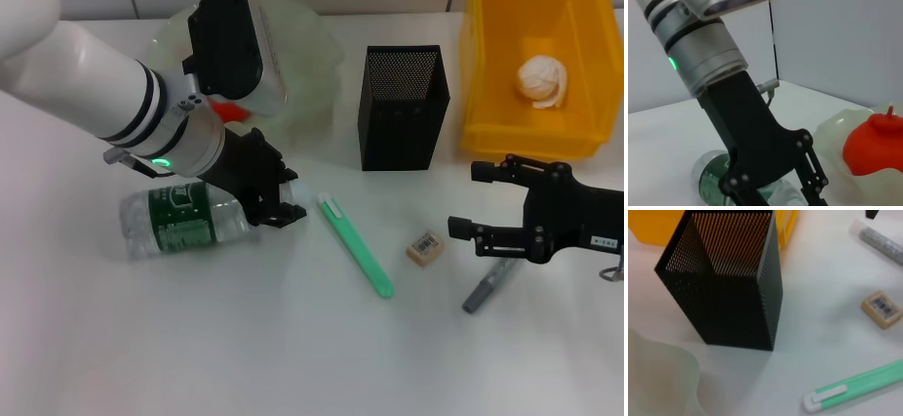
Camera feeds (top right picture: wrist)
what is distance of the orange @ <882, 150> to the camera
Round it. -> about 44 centimetres
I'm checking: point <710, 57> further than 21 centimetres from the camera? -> yes
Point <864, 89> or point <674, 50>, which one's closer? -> point <674, 50>
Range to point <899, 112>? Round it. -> about 53 centimetres
